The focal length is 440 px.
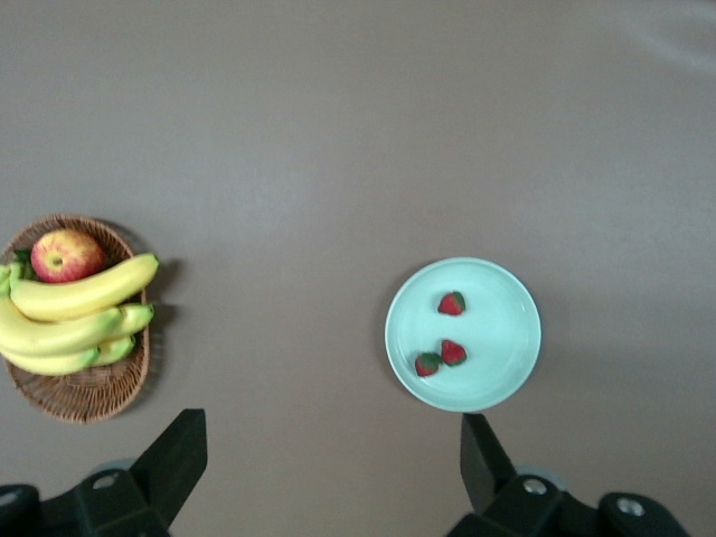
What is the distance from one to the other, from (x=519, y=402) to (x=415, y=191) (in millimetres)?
314

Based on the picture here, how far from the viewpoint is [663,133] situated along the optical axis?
1.807ft

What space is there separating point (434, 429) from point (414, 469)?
6.4 cm

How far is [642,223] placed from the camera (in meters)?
0.56

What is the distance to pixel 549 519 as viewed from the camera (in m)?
0.09

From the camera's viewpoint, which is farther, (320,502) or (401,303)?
(320,502)

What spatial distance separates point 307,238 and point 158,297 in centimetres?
22.1

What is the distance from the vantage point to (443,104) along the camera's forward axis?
0.56m

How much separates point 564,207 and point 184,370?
1.828 ft

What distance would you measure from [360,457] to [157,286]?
364 millimetres

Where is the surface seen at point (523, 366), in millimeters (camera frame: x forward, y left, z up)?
(559, -209, -120)

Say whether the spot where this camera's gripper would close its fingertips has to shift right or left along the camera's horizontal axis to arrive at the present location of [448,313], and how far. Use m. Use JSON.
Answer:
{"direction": "right", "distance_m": 0.122}

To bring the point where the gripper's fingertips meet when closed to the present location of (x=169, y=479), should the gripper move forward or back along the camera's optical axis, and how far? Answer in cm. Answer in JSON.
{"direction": "back", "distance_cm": 4.3}

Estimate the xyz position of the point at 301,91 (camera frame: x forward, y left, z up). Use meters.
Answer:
(0.564, 0.078, 0.238)

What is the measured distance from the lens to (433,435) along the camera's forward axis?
59.0 cm

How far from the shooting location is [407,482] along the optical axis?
0.60 metres

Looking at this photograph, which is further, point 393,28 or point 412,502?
point 412,502

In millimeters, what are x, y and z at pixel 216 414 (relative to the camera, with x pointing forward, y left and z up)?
(601, 202, -197)

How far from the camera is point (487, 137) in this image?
22.04 inches

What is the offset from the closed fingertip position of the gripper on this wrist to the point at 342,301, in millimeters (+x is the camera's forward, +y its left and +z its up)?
(419, 15, 24)

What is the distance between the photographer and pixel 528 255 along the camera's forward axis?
0.57 metres

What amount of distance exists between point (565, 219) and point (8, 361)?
76.1cm

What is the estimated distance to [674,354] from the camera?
0.57 m

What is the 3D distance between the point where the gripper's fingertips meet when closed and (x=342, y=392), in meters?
0.44

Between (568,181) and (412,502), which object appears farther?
(412,502)
